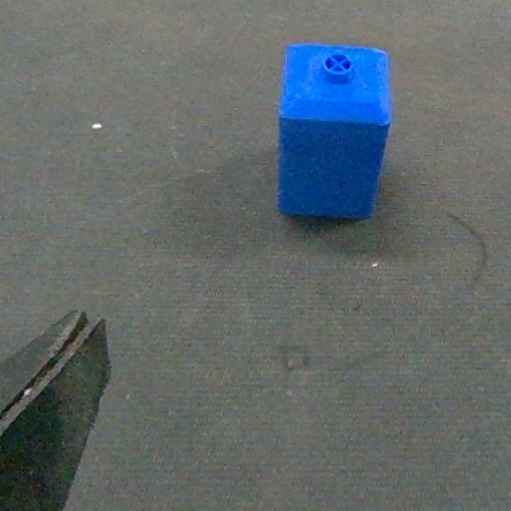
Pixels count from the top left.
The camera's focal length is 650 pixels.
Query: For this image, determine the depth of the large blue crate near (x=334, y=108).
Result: Approx. 25.7 cm
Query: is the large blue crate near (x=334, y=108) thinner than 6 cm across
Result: Yes
